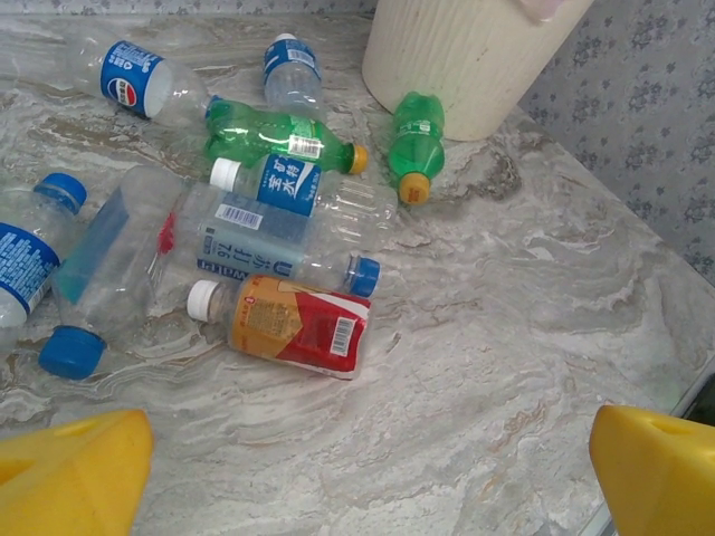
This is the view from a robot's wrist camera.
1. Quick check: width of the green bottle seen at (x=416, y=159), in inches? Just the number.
2.1
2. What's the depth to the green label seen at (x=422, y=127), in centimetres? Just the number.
47.1
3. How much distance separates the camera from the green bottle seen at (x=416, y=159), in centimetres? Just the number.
45.5
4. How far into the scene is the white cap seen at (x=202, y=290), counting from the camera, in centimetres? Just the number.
31.5
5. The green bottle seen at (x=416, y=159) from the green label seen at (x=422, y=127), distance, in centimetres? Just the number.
4.2
